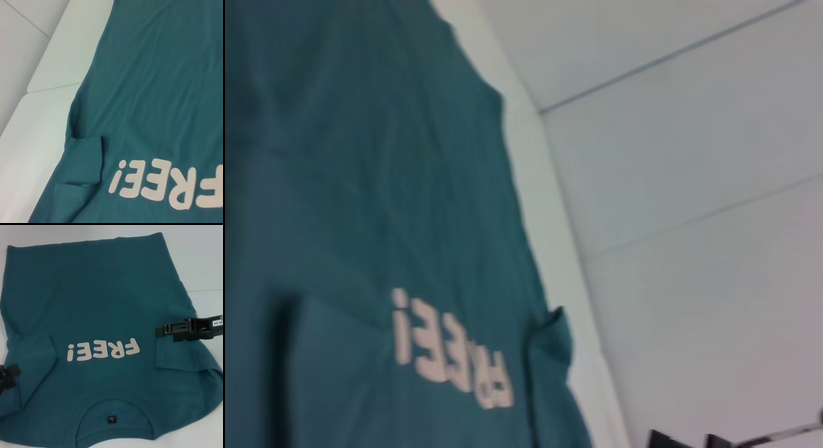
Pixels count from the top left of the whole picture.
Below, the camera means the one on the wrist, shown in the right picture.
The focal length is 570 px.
- farther one between the point at (768, 76) and the point at (700, 417): the point at (768, 76)
- depth of the point at (566, 187): 120.3cm
- the point at (391, 27) vs the shirt near (365, 186) closest: the shirt near (365, 186)
- the point at (436, 76) range from camera: 61.8cm
- extra depth of the point at (703, 329) over the point at (421, 157): 48.1cm
